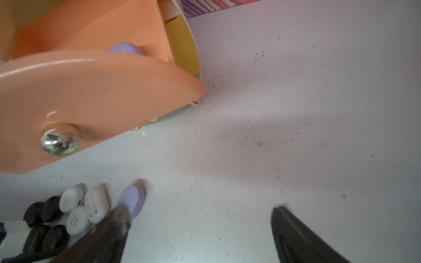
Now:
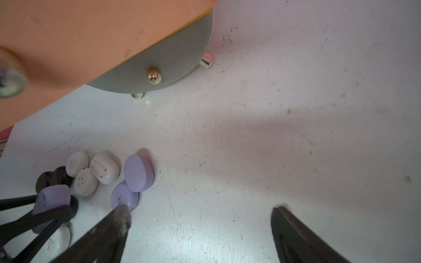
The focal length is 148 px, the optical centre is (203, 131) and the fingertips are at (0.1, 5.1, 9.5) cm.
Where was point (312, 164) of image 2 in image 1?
[279, 186]
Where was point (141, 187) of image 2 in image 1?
[137, 213]
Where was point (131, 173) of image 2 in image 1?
[127, 201]
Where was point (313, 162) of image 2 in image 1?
[280, 185]
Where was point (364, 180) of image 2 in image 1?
[316, 198]
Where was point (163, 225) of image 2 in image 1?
[157, 248]
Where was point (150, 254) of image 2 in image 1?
out of view
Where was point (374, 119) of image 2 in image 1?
[319, 151]
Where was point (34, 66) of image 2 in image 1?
[84, 130]
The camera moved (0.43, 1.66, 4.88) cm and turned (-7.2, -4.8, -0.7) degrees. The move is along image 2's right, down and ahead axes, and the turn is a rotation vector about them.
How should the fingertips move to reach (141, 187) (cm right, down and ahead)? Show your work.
Same point in image 1: (137, 213)
Lens distortion: small
With the camera's turn undone = (137, 213) rotated by (7.2, 4.8, 0.7) degrees = (154, 187)
Shift in x = 154 − 141 = 13 px
Pixels from centre = 154 − 203 = -49 px
Depth = (focal length × move right − pixels from centre × move ahead) / shift = (148 × 0.43 − (-49) × 4.88) / 13 = (63.64 − (-239.12)) / 13 = 302.76 / 13 = 23.3 cm
Right of the camera ≈ -9.7 cm
Down from the camera ≈ 8.3 cm
Offset = (right, down, depth) − fingertips = (-9.7, 8.3, 23.3) − (0.1, 5.1, 9.5) = (-9.8, 3.2, 13.8) cm
Would closing now pinch that exact spot? no
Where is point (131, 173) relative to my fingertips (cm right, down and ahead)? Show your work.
Same point in image 1: (127, 201)
Lens distortion: small
With the camera's turn undone = (127, 201) rotated by (7.2, 4.8, 0.7) degrees = (145, 177)
Shift in x = 145 − 131 = 14 px
Pixels from centre = 145 − 203 = -58 px
Depth = (focal length × move right − pixels from centre × move ahead) / shift = (148 × 0.43 − (-58) × 4.88) / 14 = (63.64 − (-283.04)) / 14 = 346.68 / 14 = 24.8 cm
Right of the camera ≈ -12.0 cm
Down from the camera ≈ 6.7 cm
Offset = (right, down, depth) − fingertips = (-12.0, 6.7, 24.8) − (0.1, 5.1, 9.5) = (-12.1, 1.6, 15.3) cm
Would closing now pinch that exact spot? no
